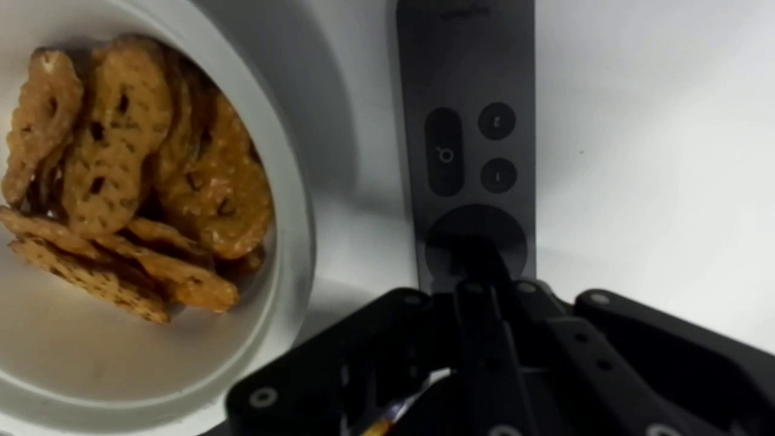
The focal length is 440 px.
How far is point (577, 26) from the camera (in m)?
0.154
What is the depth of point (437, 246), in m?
0.169
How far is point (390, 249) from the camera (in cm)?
18.4
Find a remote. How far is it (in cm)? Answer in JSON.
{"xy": [469, 72], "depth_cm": 15.2}
